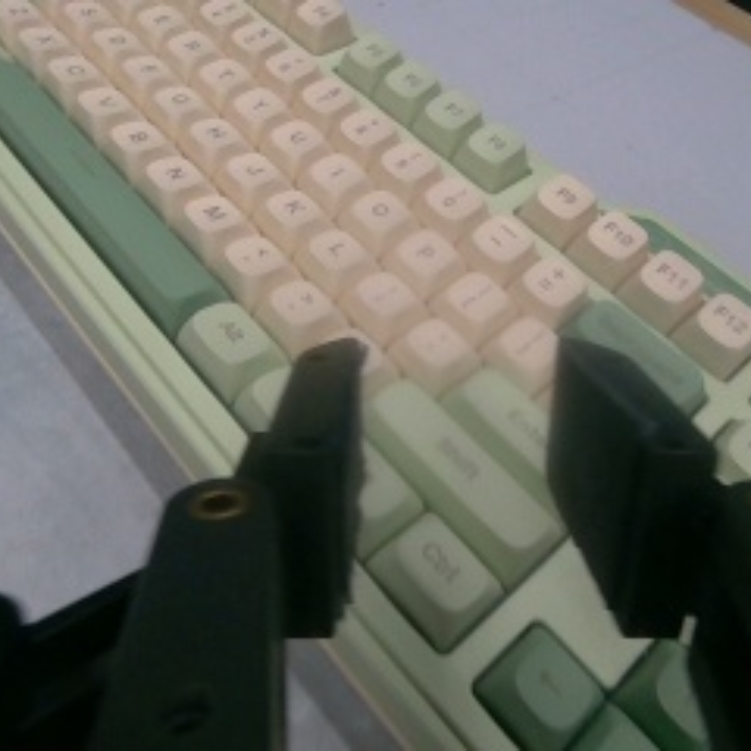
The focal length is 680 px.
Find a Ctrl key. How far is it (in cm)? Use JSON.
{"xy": [442, 586], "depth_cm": 13.0}
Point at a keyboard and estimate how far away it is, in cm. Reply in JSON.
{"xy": [258, 198], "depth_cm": 18.8}
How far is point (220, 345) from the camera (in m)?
0.155
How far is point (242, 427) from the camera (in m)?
0.152
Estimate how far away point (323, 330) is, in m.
0.163
